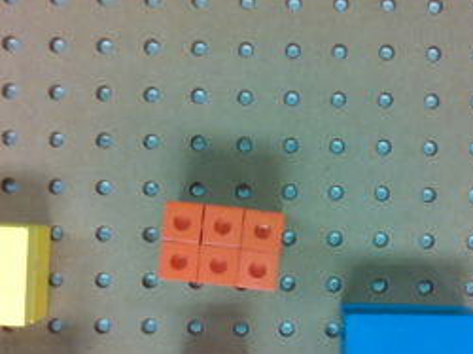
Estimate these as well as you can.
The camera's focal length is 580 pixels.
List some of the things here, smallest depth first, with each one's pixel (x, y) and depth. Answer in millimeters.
- orange block: [180, 220], 282 mm
- orange block: [218, 265], 282 mm
- orange block: [178, 260], 283 mm
- orange block: [222, 226], 283 mm
- orange block: [256, 269], 283 mm
- orange block: [263, 230], 284 mm

